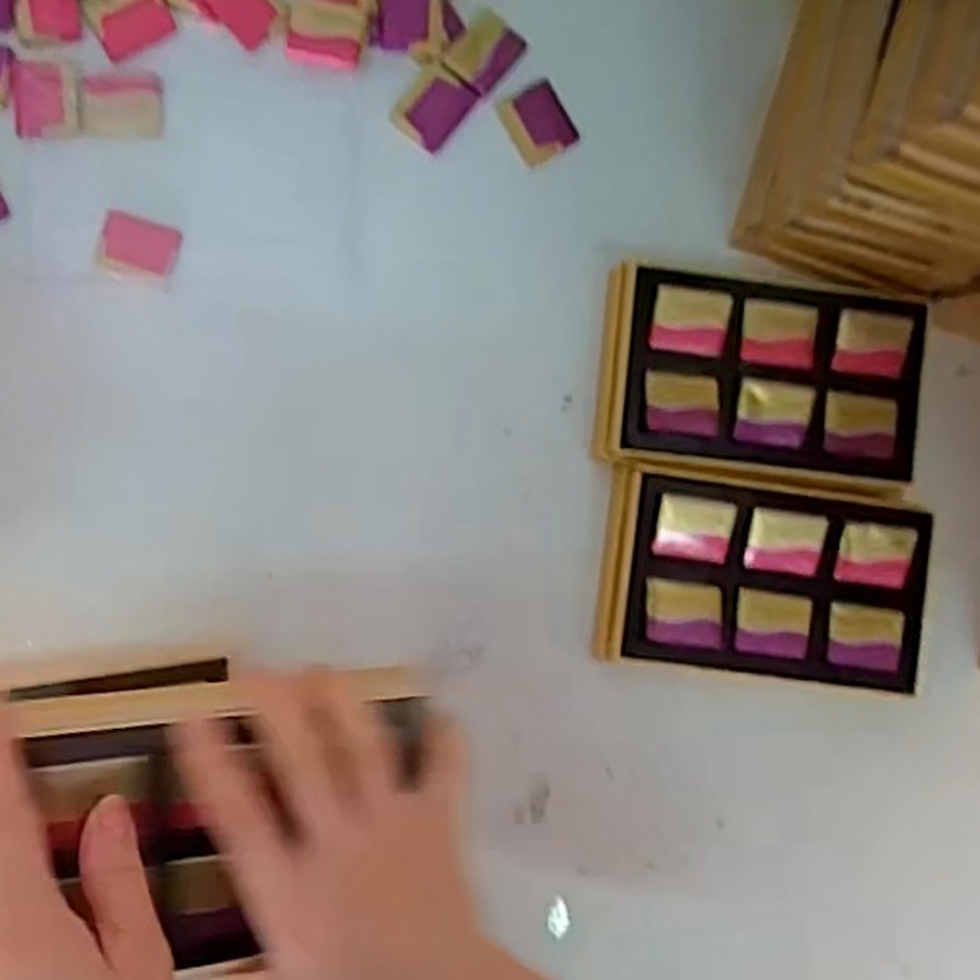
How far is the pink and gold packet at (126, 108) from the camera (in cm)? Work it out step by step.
Edges: (79, 104), (163, 104)
True span ≈ 4.4 cm
Span in the image = 163 − 79 = 84 px
Focal length ≈ 910 px
Depth = focal length × true span ÷ span in the image = 910 × 4.4 ÷ 84 = 47.7 cm
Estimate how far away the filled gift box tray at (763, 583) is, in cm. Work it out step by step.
Edges: (603, 562), (926, 600)
True span ≈ 16.9 cm
Span in the image = √((926 − 603)² + (600 − 562)²) = 325 px
Depth = focal length × true span ÷ span in the image = 910 × 16.9 ÷ 325 = 47.3 cm
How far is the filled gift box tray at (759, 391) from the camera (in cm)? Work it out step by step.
Edges: (601, 358), (919, 402)
True span ≈ 16.9 cm
Span in the image = √((919 − 601)² + (402 − 358)²) = 321 px
Depth = focal length × true span ÷ span in the image = 910 × 16.9 ÷ 321 = 47.9 cm
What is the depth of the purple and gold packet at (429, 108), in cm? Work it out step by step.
Edges: (456, 78), (409, 138)
True span ≈ 4.1 cm
Span in the image = √((456 − 409)² + (138 − 78)²) = 76 px
Depth = focal length × true span ÷ span in the image = 910 × 4.1 ÷ 76 = 49.1 cm
